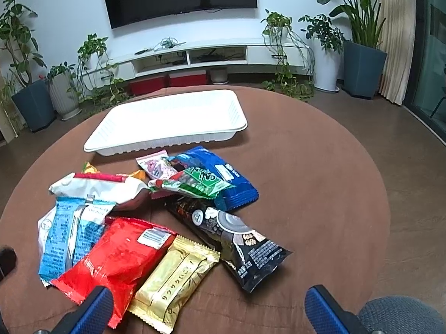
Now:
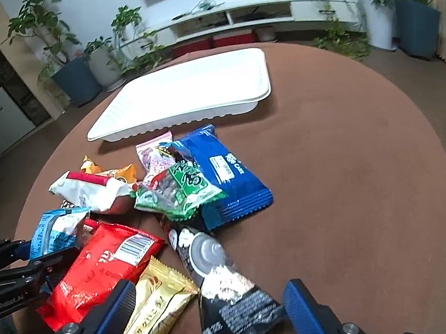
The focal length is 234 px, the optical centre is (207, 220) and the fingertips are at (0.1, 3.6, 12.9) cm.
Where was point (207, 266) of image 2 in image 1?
[233, 227]
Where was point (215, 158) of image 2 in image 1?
[219, 166]
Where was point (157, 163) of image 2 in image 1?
[167, 169]
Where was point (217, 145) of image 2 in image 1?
[217, 158]
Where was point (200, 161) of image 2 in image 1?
[208, 167]
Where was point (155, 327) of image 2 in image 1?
[187, 283]
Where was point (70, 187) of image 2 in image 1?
[77, 185]
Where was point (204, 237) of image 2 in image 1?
[224, 212]
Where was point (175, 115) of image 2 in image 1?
[167, 137]
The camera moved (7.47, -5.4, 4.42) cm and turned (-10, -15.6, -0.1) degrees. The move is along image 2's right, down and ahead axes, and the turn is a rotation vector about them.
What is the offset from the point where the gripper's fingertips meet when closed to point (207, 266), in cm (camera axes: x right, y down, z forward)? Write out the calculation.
In image 1: (233, 227)
Lens distortion: small
Without the rotation = (233, 227) rotated by (10, 15.6, 0.1) degrees = (302, 185)
Shift in x = 302 - 207 = 95 px
Pixels from centre = 302 - 207 = 95 px
Depth = (focal length * move right - pixels from centre * move ahead) / shift = (234 * 7.47 - 95 * 4.42) / 95 = (1747.98 - 419.9) / 95 = 1328.08 / 95 = 14.0 cm
Right of the camera = (x - centre x) * depth / focal length = (207 - 207) * 14.0 / 234 = 0.0 cm
Down from the camera = (y - centre y) * depth / focal length = (266 - 220) * 14.0 / 234 = 2.8 cm
Offset = (right, down, depth) - fingertips = (0.0, 2.8, 14.0) - (0.1, 3.6, 12.9) = (-0.1, -0.8, 1.1) cm
Would closing now pinch that exact spot? maybe
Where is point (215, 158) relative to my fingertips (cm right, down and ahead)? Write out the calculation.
In image 1: (219, 166)
Lens distortion: small
Without the rotation = (219, 166) rotated by (10, 15.6, 0.1) degrees = (289, 116)
Shift in x = 289 - 215 = 74 px
Pixels from centre = 289 - 207 = 82 px
Depth = (focal length * move right - pixels from centre * move ahead) / shift = (234 * 7.47 - 82 * 4.42) / 74 = (1747.98 - 362.44) / 74 = 1385.54 / 74 = 18.7 cm
Right of the camera ≈ 0.7 cm
Down from the camera ≈ -5.2 cm
Offset = (right, down, depth) - fingertips = (0.7, -5.2, 18.7) - (0.1, 3.6, 12.9) = (0.6, -8.8, 5.8) cm
Would closing now pinch that exact spot? no
